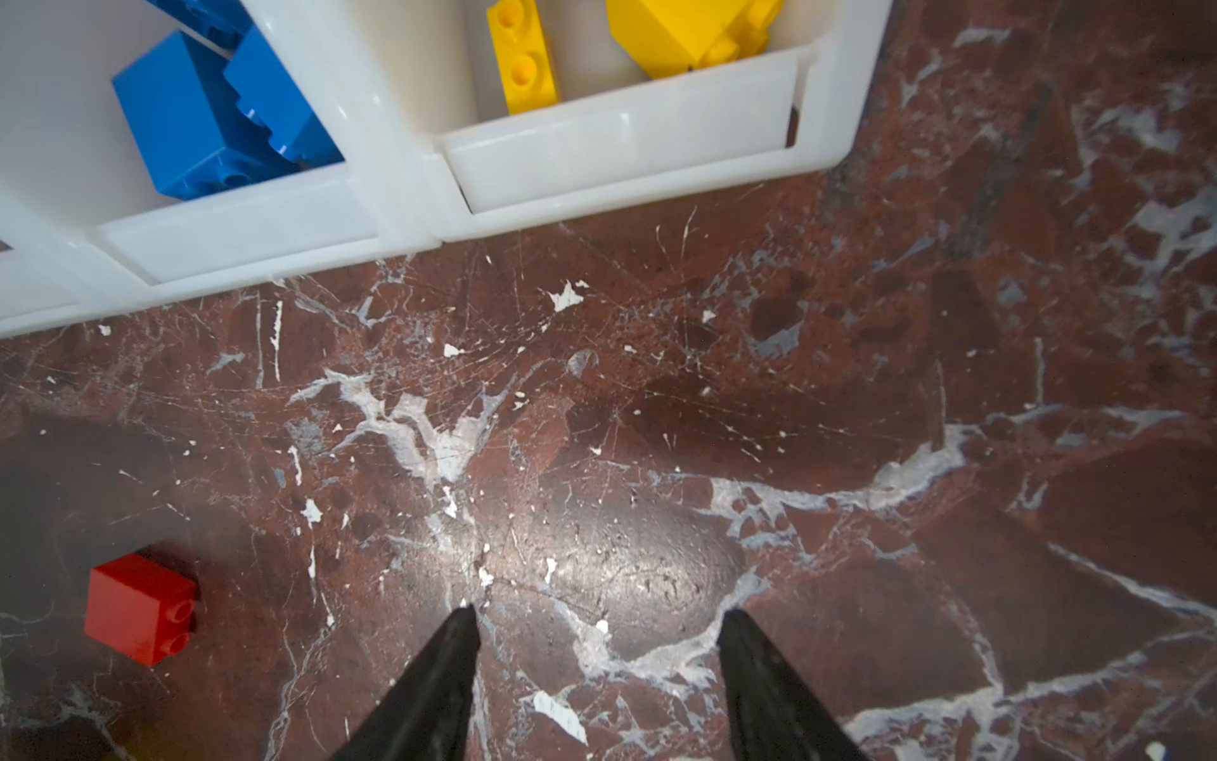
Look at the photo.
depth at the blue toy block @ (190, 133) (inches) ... 5.5
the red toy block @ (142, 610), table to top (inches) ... 0.6
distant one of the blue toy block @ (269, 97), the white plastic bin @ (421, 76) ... blue toy block
